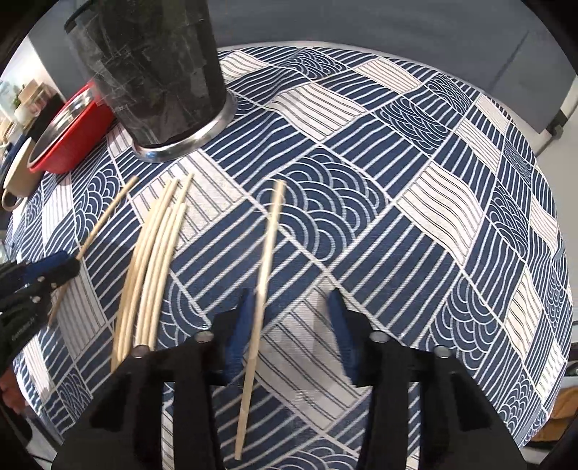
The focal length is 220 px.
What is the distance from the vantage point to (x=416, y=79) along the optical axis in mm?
213

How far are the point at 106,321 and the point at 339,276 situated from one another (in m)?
0.18

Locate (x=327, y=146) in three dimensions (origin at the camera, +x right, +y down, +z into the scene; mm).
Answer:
(32, -76, 166)

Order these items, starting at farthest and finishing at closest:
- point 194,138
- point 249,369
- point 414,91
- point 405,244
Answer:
point 414,91, point 194,138, point 405,244, point 249,369

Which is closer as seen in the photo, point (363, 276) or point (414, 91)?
point (363, 276)

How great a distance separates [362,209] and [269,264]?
0.07 meters

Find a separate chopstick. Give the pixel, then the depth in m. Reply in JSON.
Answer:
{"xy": [269, 246], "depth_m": 0.139}

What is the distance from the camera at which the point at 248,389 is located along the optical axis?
0.11 meters

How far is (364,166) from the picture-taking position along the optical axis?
0.16m

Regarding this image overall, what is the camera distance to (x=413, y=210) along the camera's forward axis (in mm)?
146

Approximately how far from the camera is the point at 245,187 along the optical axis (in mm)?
154

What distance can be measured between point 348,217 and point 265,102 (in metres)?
0.14

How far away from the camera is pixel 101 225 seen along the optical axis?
0.15 meters

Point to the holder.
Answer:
(152, 62)

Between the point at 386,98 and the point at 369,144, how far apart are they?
0.09 meters

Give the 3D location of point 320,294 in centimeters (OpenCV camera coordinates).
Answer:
(1.9, 3.1, 12.8)

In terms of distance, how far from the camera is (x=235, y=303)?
12.7 cm

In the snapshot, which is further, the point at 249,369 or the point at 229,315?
the point at 249,369

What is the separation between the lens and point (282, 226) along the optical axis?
0.14 m
